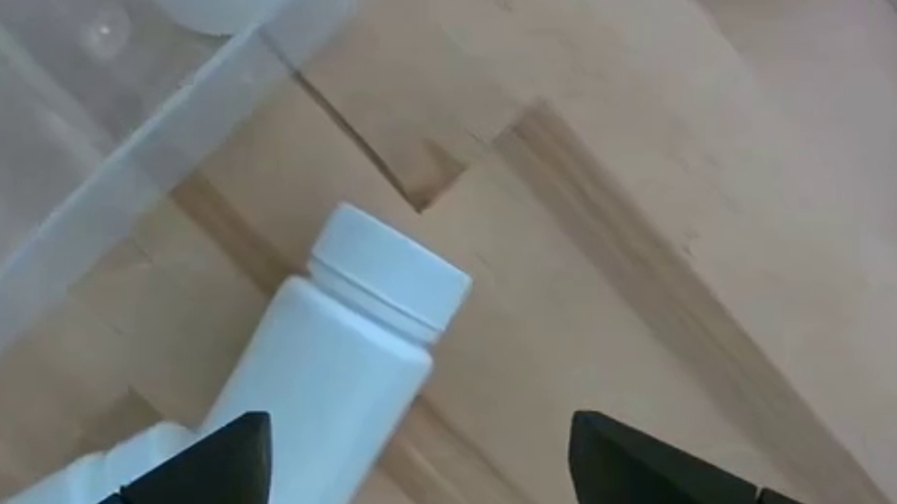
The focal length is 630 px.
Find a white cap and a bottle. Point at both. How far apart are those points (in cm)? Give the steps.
White cap: pixel (365, 251), depth ≈ 13.3 cm
Bottle: pixel (334, 369), depth ≈ 13.4 cm
Gap in the image plane ≈ 2.6 cm
Depth gap = 13.4 - 13.3 = 0.1 cm
Distance = √(gap in the image plane² + depth gap²) = √(2.6² + 0.1²) = 2.6 cm
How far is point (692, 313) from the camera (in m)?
0.172
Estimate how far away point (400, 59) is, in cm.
16.1
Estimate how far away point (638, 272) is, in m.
0.170
